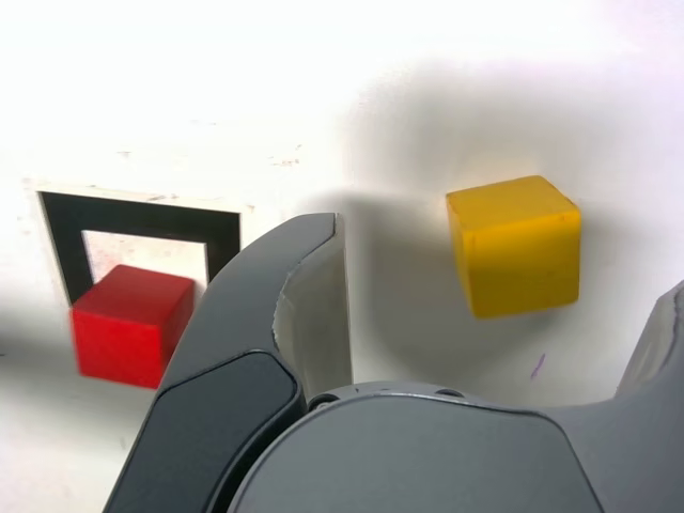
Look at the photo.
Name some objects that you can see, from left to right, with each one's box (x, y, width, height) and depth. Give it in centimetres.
- red cube: [72, 265, 123, 123]; 18.1 cm
- yellow cube: [447, 176, 134, 141]; 14.8 cm

